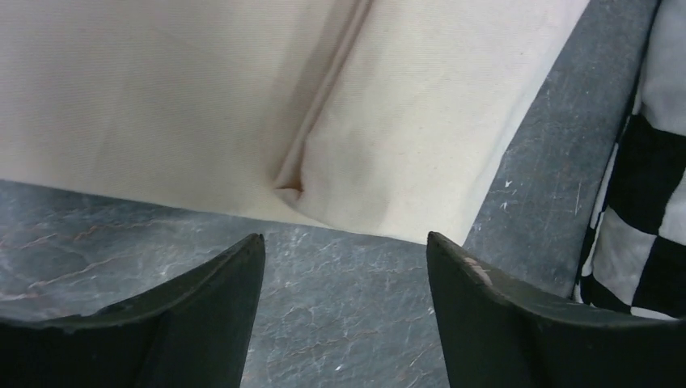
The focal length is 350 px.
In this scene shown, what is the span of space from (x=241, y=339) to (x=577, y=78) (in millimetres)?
396

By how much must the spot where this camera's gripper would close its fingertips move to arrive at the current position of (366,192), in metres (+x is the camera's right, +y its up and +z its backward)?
(0.011, 0.020, -0.025)

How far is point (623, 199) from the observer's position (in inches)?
20.10

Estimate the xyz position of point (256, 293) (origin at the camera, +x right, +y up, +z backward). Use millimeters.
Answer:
(-35, -37, -131)

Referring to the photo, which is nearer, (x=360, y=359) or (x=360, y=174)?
(x=360, y=174)

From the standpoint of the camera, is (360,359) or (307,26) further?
(360,359)

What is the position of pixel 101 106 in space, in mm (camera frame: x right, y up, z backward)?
(-86, 31, -121)

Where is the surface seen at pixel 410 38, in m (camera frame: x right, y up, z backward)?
(0.027, 0.068, -0.152)

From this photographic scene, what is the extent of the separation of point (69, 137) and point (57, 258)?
0.046 m

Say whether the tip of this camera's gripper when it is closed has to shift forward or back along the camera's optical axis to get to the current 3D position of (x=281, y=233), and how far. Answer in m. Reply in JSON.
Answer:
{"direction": "forward", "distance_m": 0.040}

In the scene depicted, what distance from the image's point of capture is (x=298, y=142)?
0.520ft

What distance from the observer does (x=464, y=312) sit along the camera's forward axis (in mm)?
96

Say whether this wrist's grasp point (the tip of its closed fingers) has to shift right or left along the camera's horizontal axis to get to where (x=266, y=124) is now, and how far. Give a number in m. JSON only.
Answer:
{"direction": "left", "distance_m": 0.035}

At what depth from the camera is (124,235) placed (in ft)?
0.460

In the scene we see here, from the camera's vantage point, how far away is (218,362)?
92 millimetres

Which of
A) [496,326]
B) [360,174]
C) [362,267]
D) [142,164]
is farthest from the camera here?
[362,267]

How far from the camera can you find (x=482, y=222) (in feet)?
1.092

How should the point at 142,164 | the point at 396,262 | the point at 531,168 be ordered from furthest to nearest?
the point at 531,168 > the point at 396,262 > the point at 142,164

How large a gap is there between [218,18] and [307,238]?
0.388 ft

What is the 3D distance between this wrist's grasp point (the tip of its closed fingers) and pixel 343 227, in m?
0.023

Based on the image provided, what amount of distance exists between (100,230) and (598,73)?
471 millimetres

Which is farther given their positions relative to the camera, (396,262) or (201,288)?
(396,262)

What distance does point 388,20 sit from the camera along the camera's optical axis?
14.3cm

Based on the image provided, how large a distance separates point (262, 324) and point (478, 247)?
0.229 m

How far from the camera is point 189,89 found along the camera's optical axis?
136 millimetres

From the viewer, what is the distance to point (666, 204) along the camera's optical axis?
459 millimetres

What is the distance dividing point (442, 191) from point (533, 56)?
97mm
